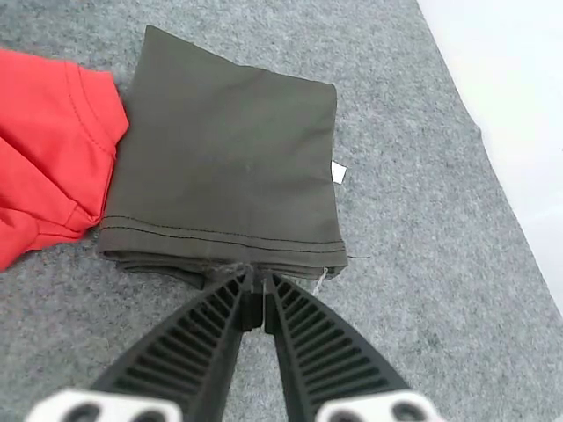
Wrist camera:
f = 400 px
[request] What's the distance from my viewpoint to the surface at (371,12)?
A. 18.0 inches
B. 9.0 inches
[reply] A
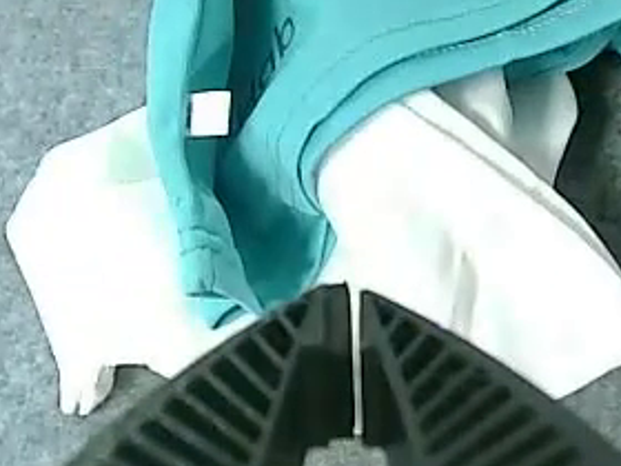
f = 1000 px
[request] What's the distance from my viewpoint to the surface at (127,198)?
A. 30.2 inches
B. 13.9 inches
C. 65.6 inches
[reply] B
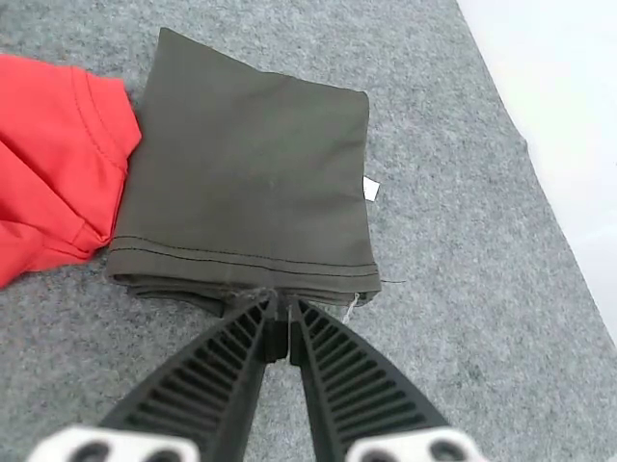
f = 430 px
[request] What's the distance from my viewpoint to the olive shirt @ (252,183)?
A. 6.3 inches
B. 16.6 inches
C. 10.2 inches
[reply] C
